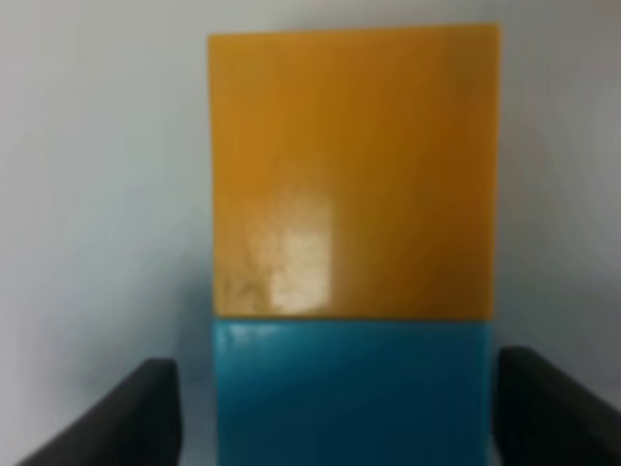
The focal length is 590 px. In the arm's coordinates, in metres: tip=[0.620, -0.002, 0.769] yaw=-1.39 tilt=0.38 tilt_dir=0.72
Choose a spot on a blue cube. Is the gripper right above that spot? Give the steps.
Blue cube: pixel (349, 382)
Going straight down, the gripper lands at: (324, 381)
Gap right in the picture ~ 0.008 m
Gap up in the picture ~ 0.009 m
Picture right, in the arm's axes = (cos(yaw), sin(yaw)) = (cos(-1.39), sin(-1.39)) = (0.180, -0.984)
Picture up, in the arm's axes = (-sin(yaw), cos(yaw)) = (0.984, 0.180)
Move = gap right * picture right + gap up * picture up = 0.008 * (0.180, -0.984) + 0.009 * (0.984, 0.180) = (0.010, -0.006) m
Target = tip + move = (0.620, -0.002) + (0.010, -0.006) = (0.630, -0.008) m
Distance to move = sqrt(0.010**2 + (-0.006)**2) = 0.012 m
Lined up (within 0.02 m)? 0.012 < 0.02, so yes
